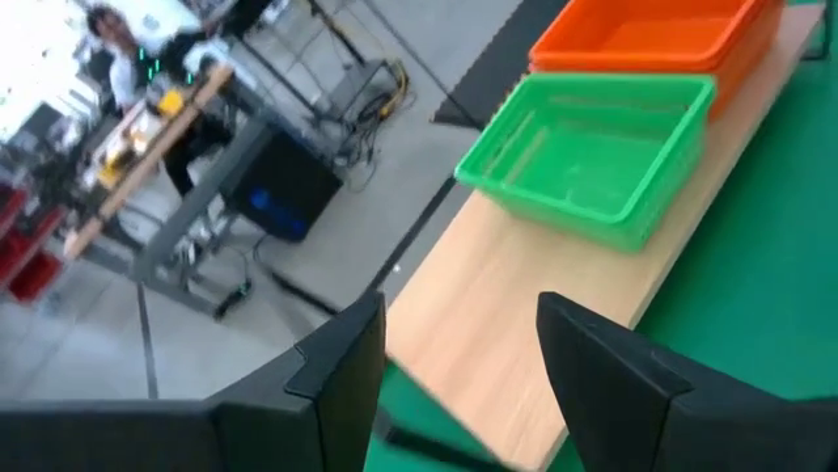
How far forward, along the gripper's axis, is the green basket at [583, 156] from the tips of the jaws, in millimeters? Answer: 262 mm.
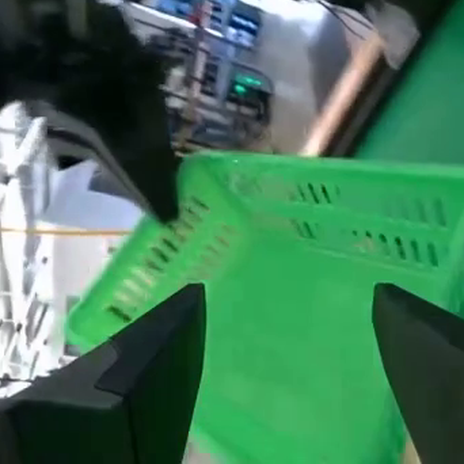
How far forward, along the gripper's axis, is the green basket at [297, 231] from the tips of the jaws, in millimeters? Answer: 130 mm.
